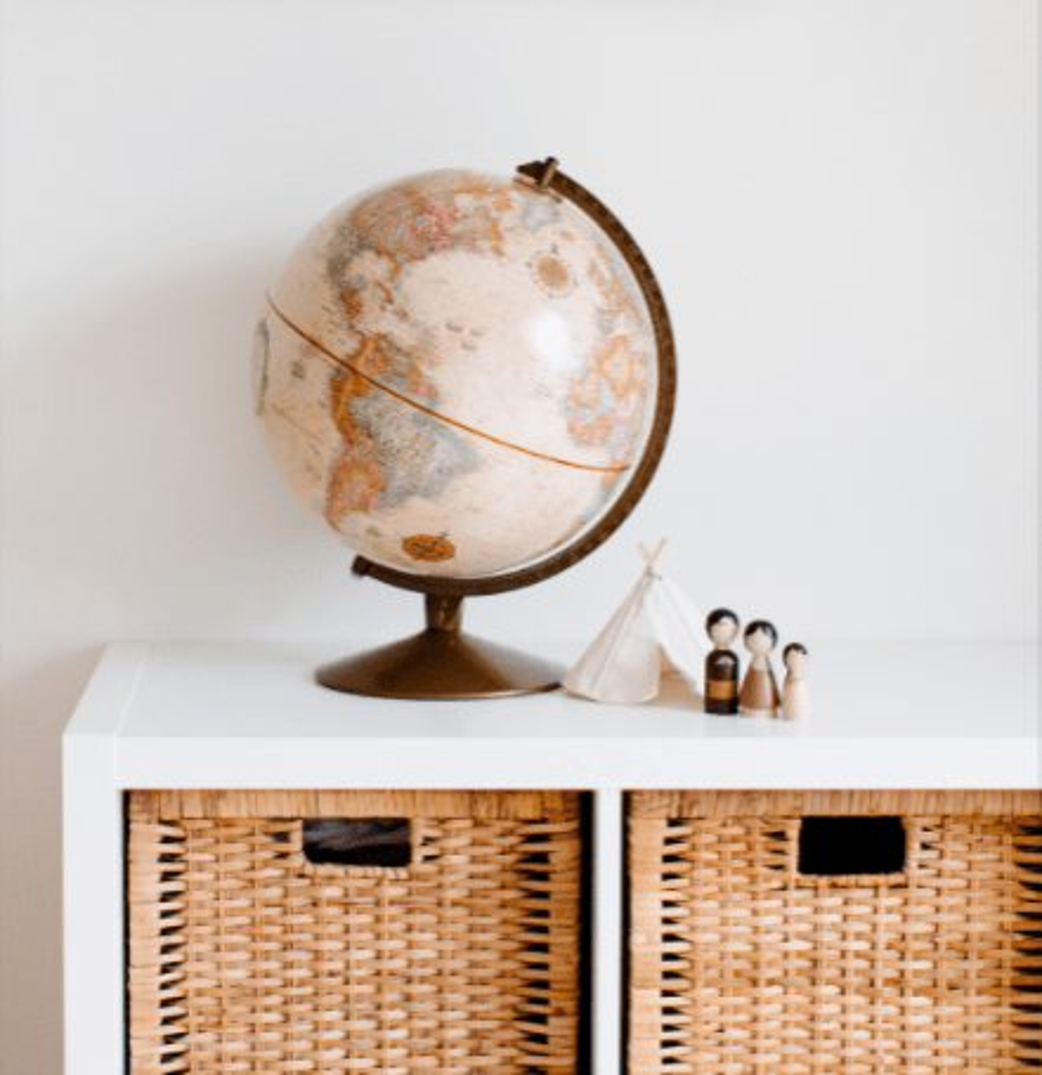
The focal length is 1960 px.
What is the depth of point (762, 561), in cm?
180.6
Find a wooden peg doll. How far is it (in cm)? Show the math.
Pixel: (759, 672)
Edge pixels: (757, 714), (762, 620)
Span in pixels = sqrt((762 - 757)**2 + (714 - 620)**2) = 94 px
Real span ~ 7.0 cm
Distance = focal length * real span / span in pixels = 1960 * 7.0 / 94 = 146.0 cm
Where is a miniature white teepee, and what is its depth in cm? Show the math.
Pixel: (643, 643)
Edge pixels: (594, 700), (684, 596)
Span in pixels = sqrt((684 - 594)**2 + (700 - 596)**2) = 138 px
Real span ~ 10.6 cm
Distance = focal length * real span / span in pixels = 1960 * 10.6 / 138 = 150.6 cm
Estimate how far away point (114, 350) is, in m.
1.74
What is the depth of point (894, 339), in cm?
179.5
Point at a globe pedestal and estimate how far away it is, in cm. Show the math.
Pixel: (443, 665)
Edge pixels: (315, 674), (563, 667)
Span in pixels = sqrt((563 - 315)**2 + (674 - 667)**2) = 248 px
Real span ~ 19.2 cm
Distance = focal length * real span / span in pixels = 1960 * 19.2 / 248 = 151.7 cm
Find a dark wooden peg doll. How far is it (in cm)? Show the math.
Pixel: (721, 665)
Edge pixels: (721, 610), (721, 714)
Span in pixels = 714 - 610 = 104 px
Real span ~ 7.7 cm
Distance = focal length * real span / span in pixels = 1960 * 7.7 / 104 = 145.1 cm
